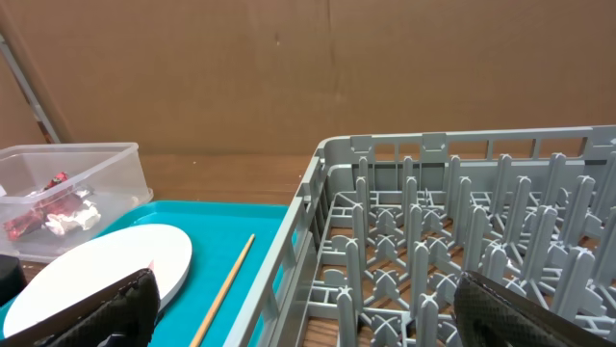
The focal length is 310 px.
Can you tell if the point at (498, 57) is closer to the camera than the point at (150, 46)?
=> Yes
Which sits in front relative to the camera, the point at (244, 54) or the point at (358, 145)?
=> point at (358, 145)
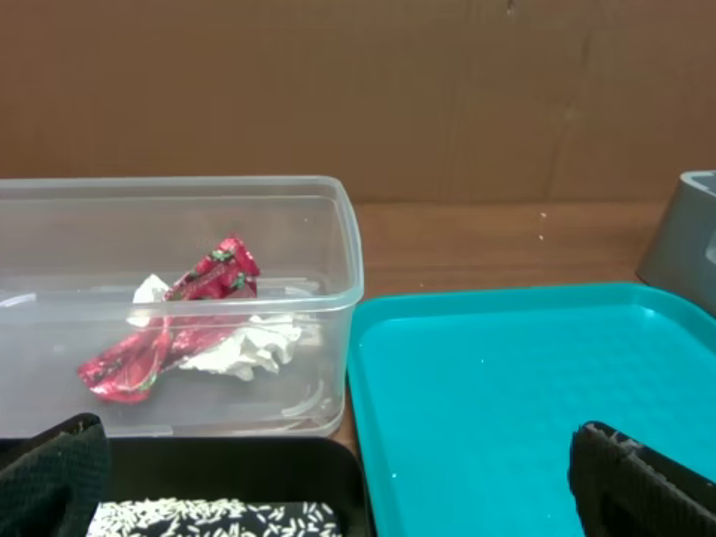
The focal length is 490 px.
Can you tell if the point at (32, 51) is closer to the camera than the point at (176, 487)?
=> No
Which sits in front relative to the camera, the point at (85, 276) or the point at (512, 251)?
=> point at (85, 276)
